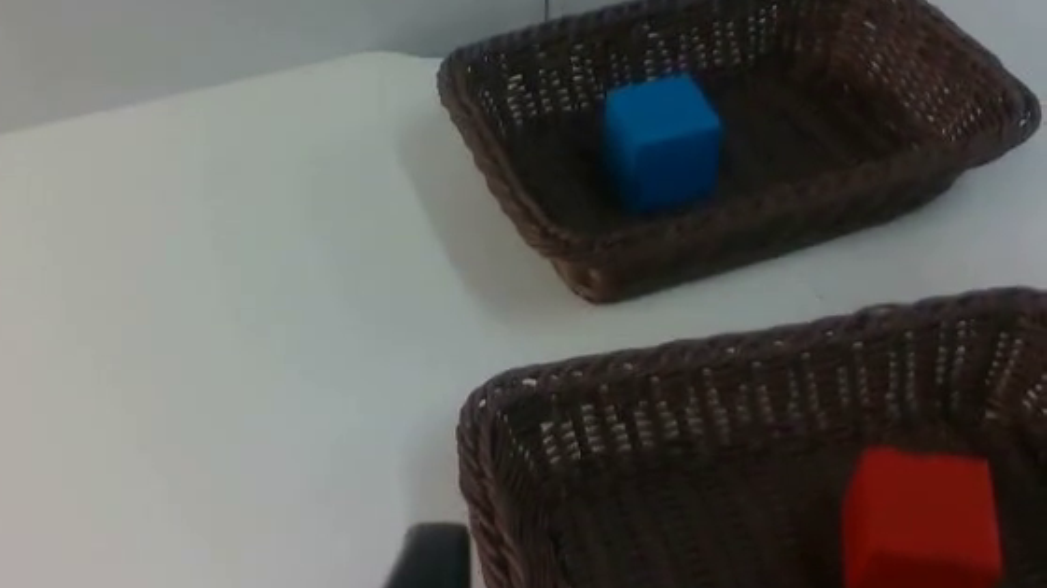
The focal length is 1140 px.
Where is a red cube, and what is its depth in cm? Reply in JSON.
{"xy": [917, 534], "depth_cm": 44.3}
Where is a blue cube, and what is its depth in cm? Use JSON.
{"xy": [659, 140], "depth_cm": 60.4}
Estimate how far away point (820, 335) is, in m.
0.52
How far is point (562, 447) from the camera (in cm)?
51.8
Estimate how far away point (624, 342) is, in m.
0.60
